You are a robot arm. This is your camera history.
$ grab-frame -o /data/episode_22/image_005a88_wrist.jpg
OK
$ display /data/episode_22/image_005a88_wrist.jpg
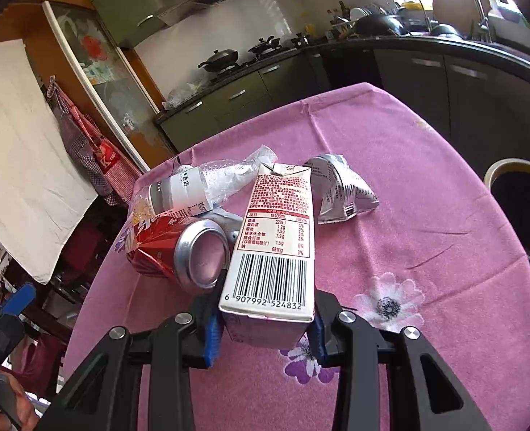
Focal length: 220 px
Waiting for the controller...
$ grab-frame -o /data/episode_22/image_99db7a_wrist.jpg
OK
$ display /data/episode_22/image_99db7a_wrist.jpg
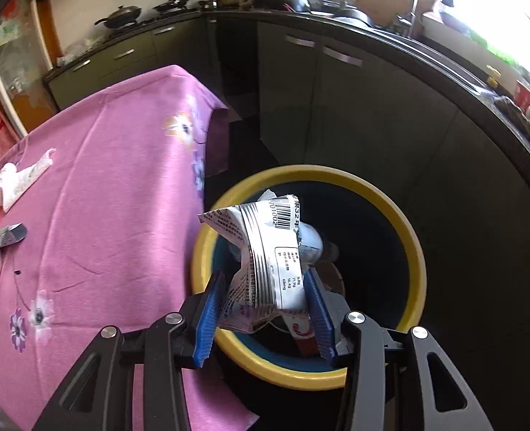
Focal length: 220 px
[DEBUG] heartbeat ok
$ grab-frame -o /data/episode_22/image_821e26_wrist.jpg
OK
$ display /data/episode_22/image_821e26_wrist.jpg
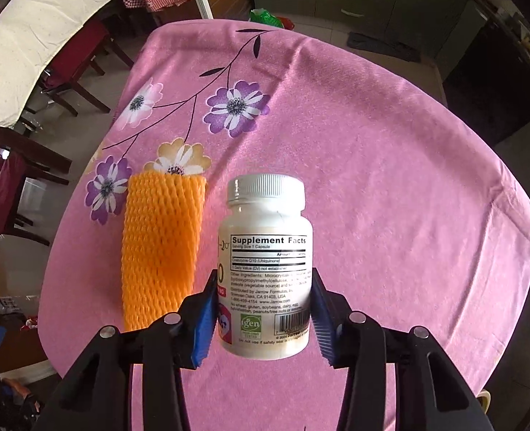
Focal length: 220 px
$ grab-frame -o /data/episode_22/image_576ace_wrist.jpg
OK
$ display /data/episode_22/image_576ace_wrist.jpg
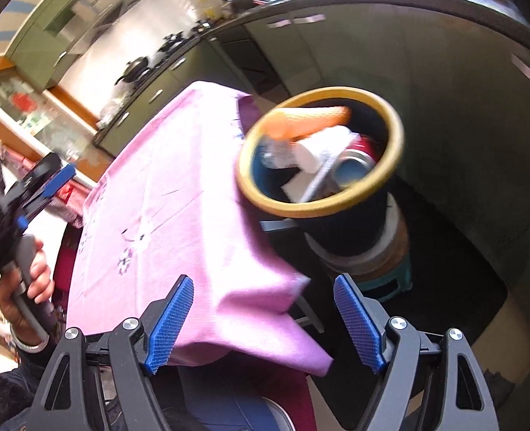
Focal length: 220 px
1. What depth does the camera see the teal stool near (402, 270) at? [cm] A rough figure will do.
48 cm
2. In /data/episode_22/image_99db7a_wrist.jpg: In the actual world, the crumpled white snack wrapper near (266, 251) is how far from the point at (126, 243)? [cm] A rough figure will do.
12 cm
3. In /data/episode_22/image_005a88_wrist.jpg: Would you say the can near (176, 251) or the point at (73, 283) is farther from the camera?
the point at (73, 283)
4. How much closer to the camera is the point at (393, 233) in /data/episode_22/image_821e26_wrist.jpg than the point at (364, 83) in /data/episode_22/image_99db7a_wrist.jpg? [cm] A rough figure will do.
25 cm
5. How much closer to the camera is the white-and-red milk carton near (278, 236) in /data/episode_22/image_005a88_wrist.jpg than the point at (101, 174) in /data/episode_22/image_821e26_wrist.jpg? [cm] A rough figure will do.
7 cm
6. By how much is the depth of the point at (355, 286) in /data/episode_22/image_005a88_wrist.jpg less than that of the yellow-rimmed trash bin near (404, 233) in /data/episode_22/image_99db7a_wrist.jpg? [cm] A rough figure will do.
7 cm
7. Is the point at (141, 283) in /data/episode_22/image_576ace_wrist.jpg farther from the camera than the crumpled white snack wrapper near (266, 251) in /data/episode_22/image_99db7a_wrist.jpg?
yes
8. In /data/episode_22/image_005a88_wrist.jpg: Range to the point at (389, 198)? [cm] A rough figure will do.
18 cm
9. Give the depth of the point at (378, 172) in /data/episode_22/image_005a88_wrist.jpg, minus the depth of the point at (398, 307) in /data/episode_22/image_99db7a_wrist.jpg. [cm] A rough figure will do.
3 cm
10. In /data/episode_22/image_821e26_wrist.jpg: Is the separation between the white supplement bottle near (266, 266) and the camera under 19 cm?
yes
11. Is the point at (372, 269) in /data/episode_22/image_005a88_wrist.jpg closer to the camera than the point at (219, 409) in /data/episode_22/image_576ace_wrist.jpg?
yes
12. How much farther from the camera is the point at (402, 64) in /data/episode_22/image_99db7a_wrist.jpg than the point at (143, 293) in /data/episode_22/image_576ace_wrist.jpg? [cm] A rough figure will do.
5 cm
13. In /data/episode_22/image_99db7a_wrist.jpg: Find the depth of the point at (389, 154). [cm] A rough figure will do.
43 cm
